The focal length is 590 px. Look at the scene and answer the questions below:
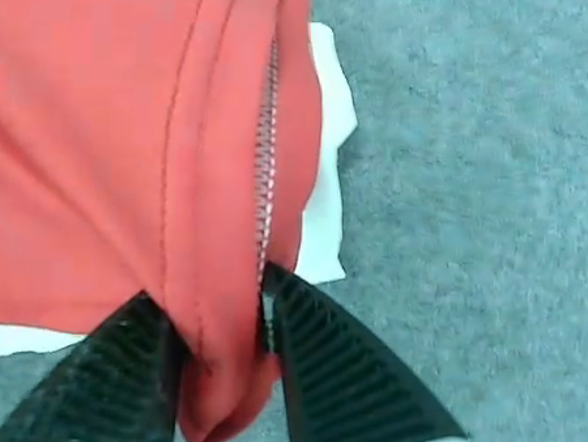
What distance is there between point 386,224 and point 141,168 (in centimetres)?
17.8

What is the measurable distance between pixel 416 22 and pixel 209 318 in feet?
0.790

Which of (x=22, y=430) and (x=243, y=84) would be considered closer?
(x=22, y=430)

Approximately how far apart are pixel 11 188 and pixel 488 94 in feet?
0.812

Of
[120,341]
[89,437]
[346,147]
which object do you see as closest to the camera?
[89,437]

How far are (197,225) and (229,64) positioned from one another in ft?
0.128

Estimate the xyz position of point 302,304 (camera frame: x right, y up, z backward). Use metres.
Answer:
(0.002, -0.017, -0.121)

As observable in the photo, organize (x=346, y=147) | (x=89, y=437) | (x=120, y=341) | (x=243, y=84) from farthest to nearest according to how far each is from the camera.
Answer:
1. (x=346, y=147)
2. (x=243, y=84)
3. (x=120, y=341)
4. (x=89, y=437)

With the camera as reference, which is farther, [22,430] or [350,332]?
[350,332]

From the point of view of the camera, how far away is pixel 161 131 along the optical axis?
0.133 m

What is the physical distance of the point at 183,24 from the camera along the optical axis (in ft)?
0.457

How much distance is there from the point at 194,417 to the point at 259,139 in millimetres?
66

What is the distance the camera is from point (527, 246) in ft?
1.034

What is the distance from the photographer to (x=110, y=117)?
0.136m

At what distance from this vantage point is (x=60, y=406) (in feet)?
0.294

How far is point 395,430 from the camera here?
0.089m

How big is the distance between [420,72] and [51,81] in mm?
216

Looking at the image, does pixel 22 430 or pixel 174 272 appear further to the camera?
pixel 174 272

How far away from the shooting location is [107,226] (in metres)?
0.137

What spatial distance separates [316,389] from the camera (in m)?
0.098

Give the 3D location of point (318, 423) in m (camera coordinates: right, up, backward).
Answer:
(0.004, -0.031, -0.092)

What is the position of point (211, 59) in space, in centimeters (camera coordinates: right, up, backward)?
(-1.9, 3.7, -13.5)

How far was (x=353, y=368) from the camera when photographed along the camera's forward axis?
102mm
